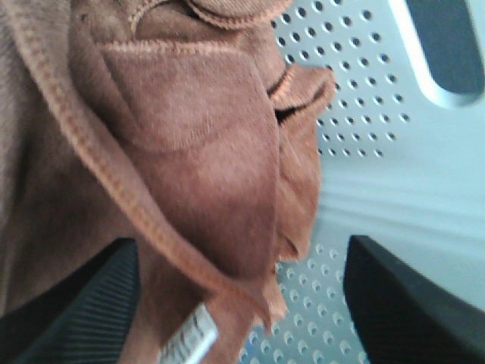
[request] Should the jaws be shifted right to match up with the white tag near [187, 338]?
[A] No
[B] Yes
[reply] [A] No
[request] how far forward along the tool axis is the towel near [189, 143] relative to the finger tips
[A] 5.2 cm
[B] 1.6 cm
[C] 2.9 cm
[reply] [A] 5.2 cm
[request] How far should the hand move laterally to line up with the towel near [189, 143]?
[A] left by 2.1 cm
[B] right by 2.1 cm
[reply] [A] left by 2.1 cm
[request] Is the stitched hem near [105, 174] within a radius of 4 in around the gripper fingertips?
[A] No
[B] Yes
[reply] [B] Yes
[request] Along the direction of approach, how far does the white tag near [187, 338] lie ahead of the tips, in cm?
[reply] 1.0 cm
